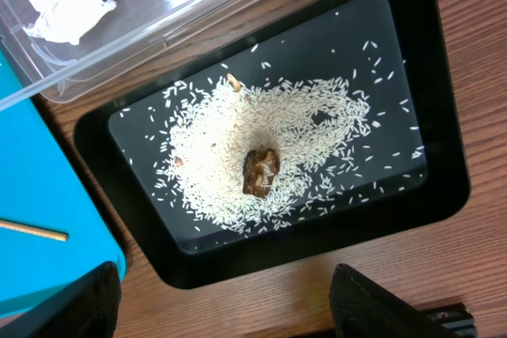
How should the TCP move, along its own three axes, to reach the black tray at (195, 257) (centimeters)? It's 3.1 cm to the left, 15.0 cm down and 18.3 cm forward.
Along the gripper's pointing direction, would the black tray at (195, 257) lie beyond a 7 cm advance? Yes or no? Yes
